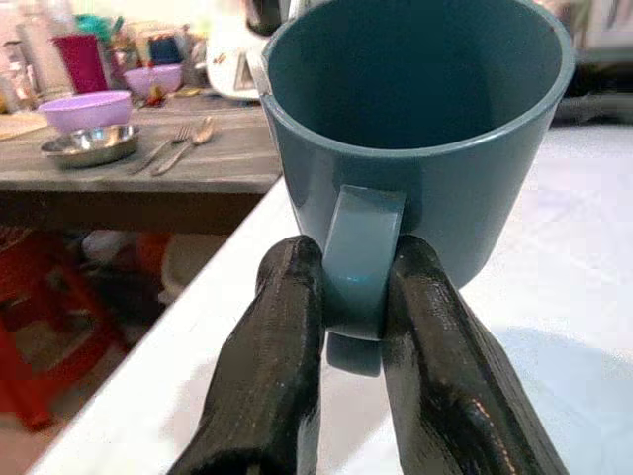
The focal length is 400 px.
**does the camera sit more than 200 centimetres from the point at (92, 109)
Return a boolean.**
false

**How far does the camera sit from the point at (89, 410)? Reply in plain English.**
The point at (89, 410) appears at a camera distance of 19.5 centimetres.

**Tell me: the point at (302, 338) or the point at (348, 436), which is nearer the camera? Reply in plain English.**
Of the point at (348, 436) and the point at (302, 338), the one nearer the lens is the point at (302, 338).

